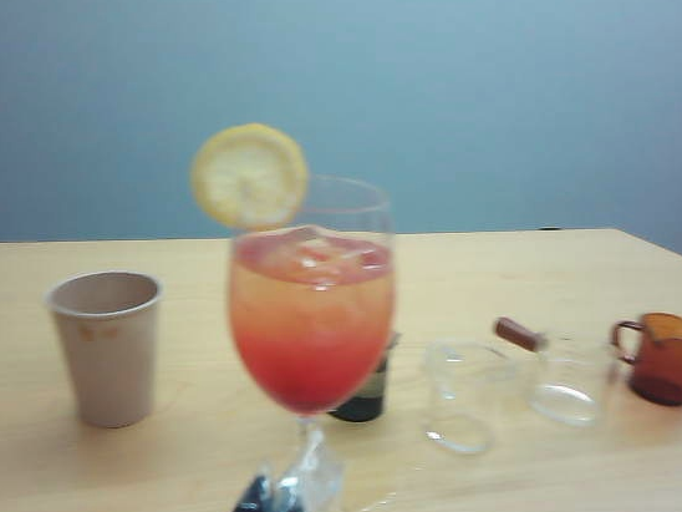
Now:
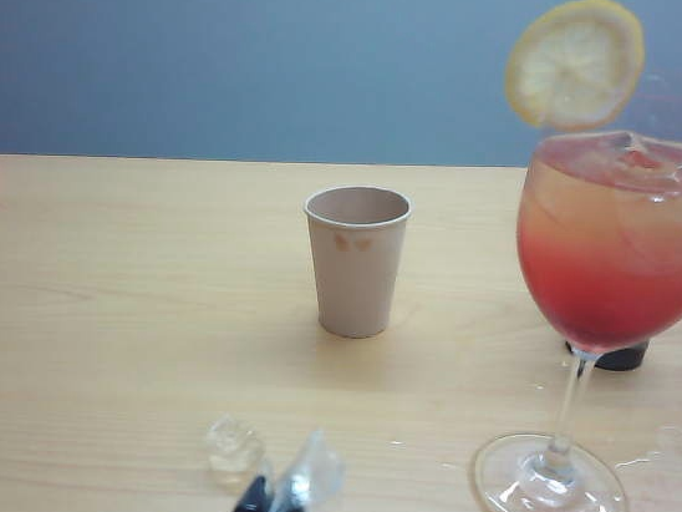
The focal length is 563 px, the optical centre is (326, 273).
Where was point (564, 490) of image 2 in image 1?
out of view
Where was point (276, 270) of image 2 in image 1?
[31, 364]
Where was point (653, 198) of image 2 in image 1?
[318, 288]
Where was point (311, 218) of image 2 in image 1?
[54, 311]
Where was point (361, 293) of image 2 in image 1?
[117, 381]
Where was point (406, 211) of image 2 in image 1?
[156, 294]
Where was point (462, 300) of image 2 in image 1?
[230, 372]
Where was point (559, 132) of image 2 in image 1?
[251, 232]
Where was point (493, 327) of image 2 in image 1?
[257, 395]
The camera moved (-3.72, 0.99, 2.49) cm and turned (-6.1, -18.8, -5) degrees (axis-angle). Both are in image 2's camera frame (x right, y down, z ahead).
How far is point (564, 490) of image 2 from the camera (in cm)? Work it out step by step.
In image 1: out of view, so can't triangulate
Depth by eye: about 28.8 cm
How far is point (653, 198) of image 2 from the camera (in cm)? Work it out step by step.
In image 1: (318, 288)
Lens distortion: small
Without the rotation = (318, 288) rotated by (6.1, 18.8, 5) degrees = (510, 234)
Shift in x = 510 - 653 = -143 px
Pixels from centre = 510 - 326 = 184 px
Depth = (focal length * move right - pixels from centre * move ahead) / shift = (563 * (-3.72) - 184 * 2.49) / (-143) = (-2094.36 - 458.16) / (-143) = -2552.52 / (-143) = 17.8 cm
